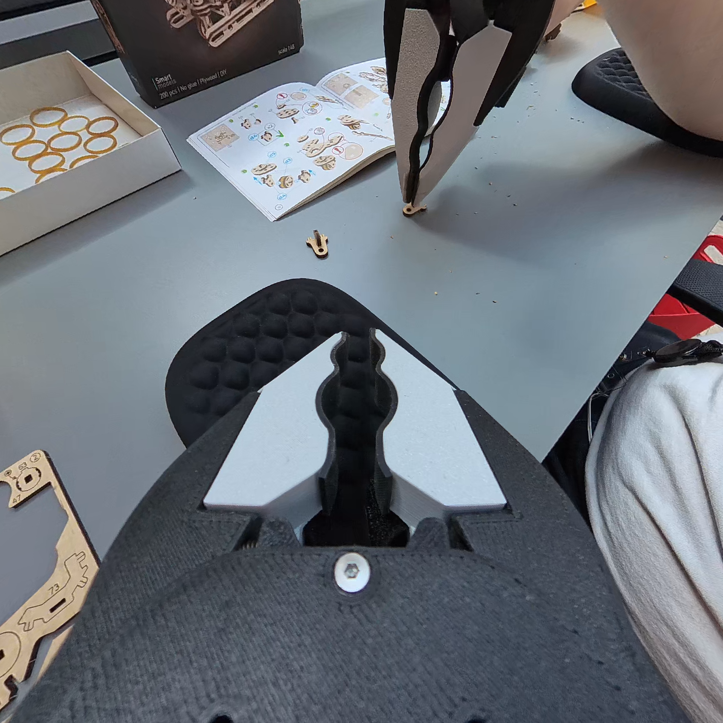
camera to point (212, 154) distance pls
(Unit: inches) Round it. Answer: 11 in
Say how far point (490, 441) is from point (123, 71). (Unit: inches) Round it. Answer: 20 in
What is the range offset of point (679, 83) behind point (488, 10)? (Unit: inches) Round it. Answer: 4 in
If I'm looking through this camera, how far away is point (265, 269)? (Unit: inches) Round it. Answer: 9 in
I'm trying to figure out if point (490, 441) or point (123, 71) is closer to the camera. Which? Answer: point (490, 441)
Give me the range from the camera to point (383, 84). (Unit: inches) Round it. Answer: 13 in
